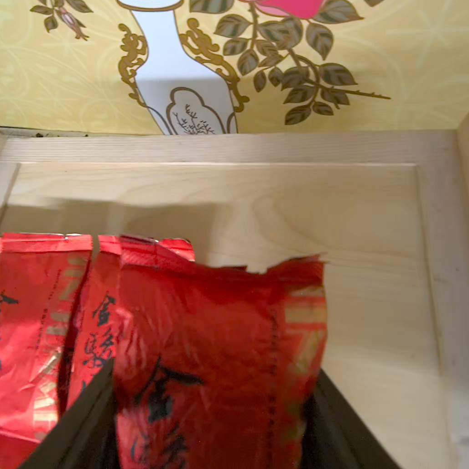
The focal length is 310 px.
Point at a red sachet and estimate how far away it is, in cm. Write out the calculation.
Position in the image: (222, 337)
Endpoints: (117, 354), (320, 360)
Apparent size = √((320 − 117)² + (360 − 354)²) = 203 px
Actual size ≈ 5.1 cm
Depth = focal length × actual size / apparent size = 310 × 5.1 / 203 = 7.8 cm
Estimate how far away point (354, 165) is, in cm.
16.4
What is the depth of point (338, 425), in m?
0.068
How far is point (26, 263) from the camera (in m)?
0.166
